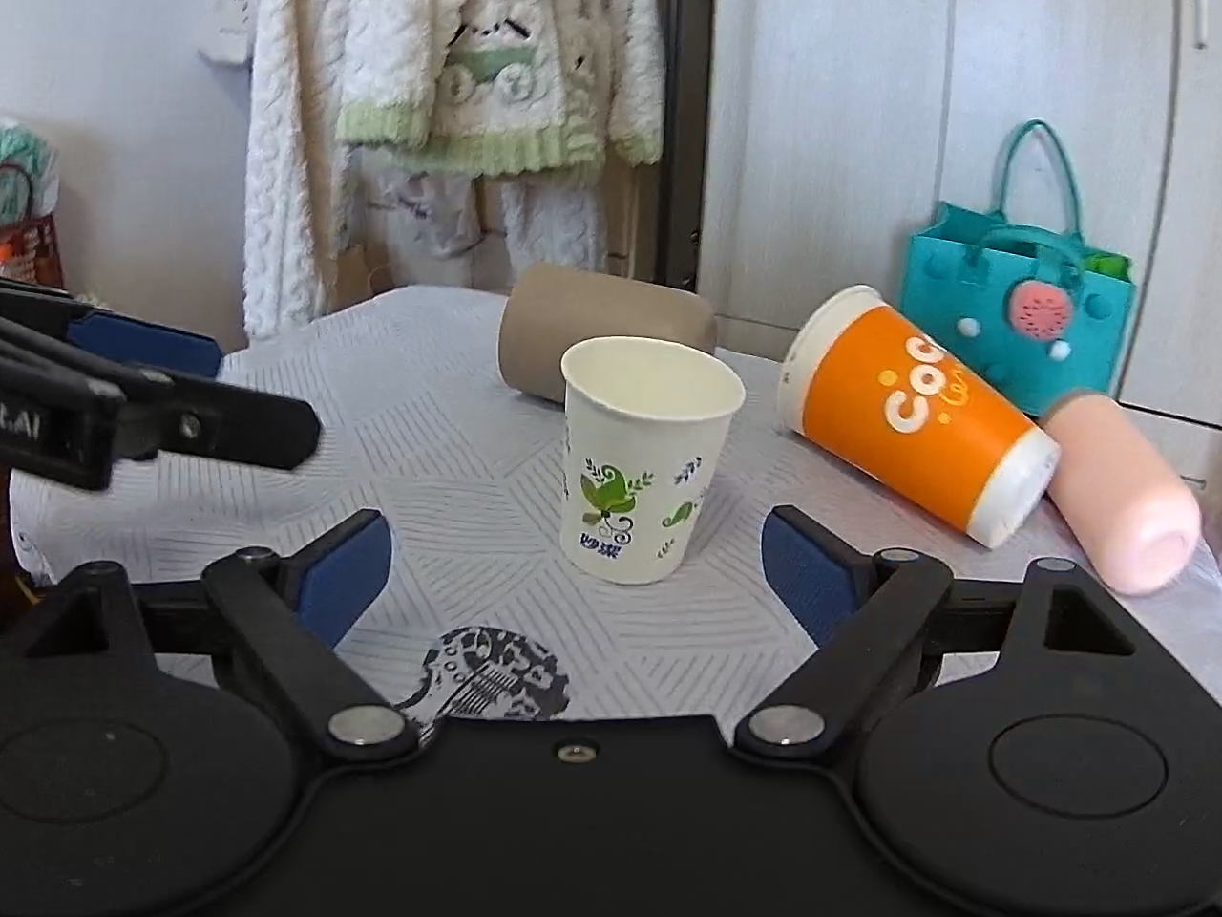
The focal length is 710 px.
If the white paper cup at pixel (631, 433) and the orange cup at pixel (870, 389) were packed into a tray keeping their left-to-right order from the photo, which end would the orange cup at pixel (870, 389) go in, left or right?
right
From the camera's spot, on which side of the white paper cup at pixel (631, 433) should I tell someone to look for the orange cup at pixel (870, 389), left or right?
right
